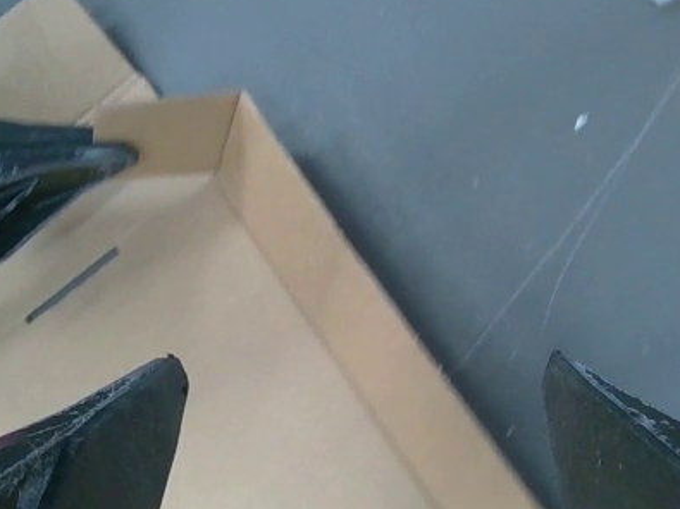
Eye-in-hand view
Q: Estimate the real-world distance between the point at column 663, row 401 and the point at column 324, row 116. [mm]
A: 194 mm
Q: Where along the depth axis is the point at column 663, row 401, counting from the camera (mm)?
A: 260 mm
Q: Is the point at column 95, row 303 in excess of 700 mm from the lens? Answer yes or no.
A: no
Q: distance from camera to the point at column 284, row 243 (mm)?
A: 305 mm
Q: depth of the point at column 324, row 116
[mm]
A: 321 mm
